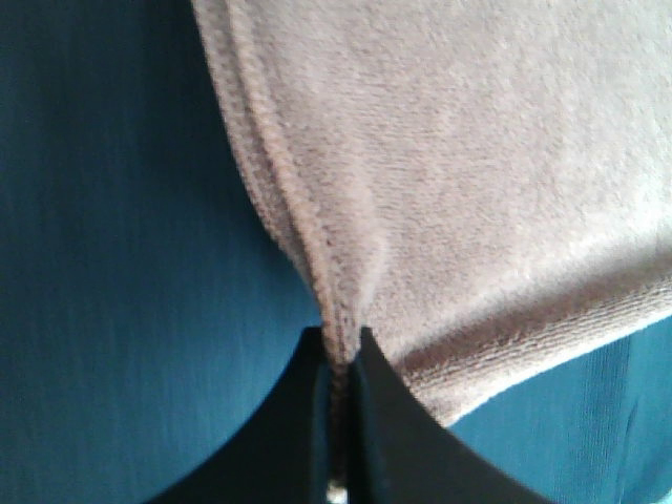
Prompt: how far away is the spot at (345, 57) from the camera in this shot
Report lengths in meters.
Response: Its depth is about 0.142 m.

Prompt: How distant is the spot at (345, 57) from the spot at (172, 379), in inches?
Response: Around 4.0 in, point to point.

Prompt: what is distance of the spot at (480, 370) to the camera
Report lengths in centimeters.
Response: Depth: 16.8 cm.

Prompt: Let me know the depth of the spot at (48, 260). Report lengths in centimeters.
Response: I'd estimate 12.0 cm.

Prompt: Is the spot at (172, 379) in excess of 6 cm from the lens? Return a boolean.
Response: True

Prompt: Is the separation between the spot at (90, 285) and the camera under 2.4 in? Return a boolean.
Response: False

